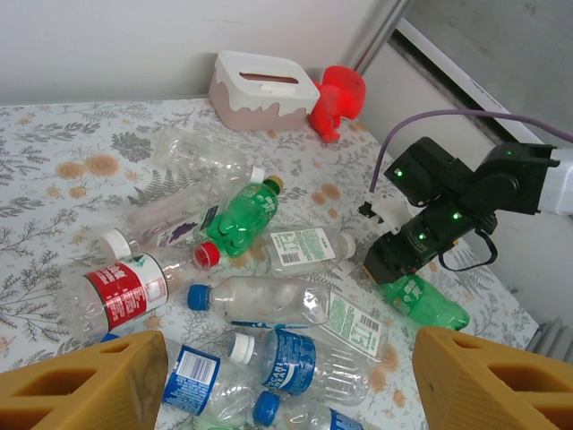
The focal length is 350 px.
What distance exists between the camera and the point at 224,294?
1.321 ft

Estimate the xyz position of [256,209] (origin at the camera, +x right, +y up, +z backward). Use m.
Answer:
(-0.036, 0.008, -0.484)

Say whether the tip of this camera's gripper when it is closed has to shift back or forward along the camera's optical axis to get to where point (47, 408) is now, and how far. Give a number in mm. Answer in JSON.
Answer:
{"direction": "back", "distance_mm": 35}

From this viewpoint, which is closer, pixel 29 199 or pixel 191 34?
pixel 29 199

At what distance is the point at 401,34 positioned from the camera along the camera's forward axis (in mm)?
875

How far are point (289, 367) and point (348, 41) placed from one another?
0.81 metres

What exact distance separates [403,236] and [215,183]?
0.954 ft

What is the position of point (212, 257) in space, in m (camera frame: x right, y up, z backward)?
(-0.087, -0.052, -0.436)

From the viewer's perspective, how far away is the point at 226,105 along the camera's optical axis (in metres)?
0.63

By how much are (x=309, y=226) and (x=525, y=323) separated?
18.90 inches

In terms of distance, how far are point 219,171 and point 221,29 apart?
287mm

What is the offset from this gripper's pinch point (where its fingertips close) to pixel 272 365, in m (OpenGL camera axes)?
(-0.012, -0.122, -0.274)

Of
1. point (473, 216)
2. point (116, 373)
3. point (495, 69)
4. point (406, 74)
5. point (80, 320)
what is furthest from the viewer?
point (406, 74)

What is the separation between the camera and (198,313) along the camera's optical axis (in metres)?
0.42

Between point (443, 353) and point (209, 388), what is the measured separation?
0.30 meters

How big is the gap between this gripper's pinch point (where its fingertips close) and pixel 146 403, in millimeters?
37

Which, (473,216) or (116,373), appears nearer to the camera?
(116,373)

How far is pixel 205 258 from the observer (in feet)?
1.43

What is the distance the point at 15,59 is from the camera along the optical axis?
1.610ft

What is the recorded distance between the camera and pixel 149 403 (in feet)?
0.28

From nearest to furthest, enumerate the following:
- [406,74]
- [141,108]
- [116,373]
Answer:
[116,373], [141,108], [406,74]

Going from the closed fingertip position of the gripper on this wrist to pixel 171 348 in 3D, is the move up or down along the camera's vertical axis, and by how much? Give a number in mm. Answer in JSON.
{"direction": "down", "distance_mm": 95}

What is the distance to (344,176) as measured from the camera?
717 millimetres

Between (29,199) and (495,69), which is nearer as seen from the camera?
(29,199)

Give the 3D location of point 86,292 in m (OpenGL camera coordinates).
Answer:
(-0.182, -0.071, -0.324)

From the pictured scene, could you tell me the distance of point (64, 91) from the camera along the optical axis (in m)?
0.57

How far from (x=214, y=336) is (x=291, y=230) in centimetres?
21.2
